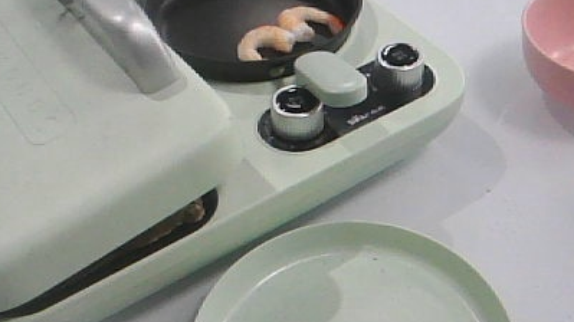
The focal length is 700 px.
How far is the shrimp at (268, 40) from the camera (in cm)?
50.7
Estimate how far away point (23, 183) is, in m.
0.355
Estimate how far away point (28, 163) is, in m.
0.362
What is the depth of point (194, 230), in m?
0.398
